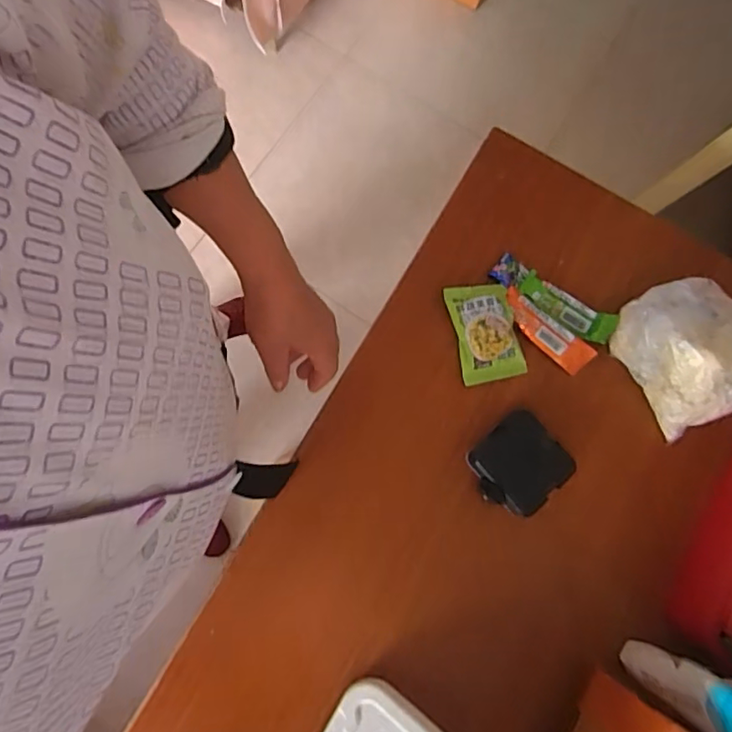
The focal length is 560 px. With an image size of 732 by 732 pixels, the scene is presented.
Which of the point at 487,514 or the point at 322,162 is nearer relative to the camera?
the point at 487,514

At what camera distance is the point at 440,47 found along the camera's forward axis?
1468 mm

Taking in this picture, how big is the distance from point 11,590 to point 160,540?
100 mm

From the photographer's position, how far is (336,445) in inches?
21.89

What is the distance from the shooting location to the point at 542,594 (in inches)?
21.12

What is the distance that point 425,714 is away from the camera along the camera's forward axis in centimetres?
48.9

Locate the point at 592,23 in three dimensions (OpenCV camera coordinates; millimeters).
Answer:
(766, -1164, 1835)

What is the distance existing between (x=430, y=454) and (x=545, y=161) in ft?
1.116

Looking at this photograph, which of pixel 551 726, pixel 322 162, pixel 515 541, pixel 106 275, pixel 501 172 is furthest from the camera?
pixel 322 162

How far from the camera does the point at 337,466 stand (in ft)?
1.816

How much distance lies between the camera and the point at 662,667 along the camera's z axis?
496mm

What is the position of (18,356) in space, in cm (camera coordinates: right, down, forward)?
(-10.8, -0.3, 16.5)

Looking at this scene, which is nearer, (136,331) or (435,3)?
(136,331)

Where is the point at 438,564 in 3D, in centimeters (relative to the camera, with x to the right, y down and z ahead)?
(6.4, 17.9, 54.2)

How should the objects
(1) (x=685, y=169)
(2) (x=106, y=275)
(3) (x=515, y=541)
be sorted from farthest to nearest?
1. (1) (x=685, y=169)
2. (3) (x=515, y=541)
3. (2) (x=106, y=275)

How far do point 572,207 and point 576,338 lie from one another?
0.144 metres

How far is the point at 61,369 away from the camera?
18.0cm

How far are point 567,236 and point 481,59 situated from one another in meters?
1.146

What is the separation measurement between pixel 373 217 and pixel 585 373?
0.859 meters

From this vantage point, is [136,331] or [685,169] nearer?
[136,331]

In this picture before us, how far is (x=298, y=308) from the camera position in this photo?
0.447 metres

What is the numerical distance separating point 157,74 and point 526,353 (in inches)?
16.50

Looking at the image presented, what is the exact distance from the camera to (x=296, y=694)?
0.511 m
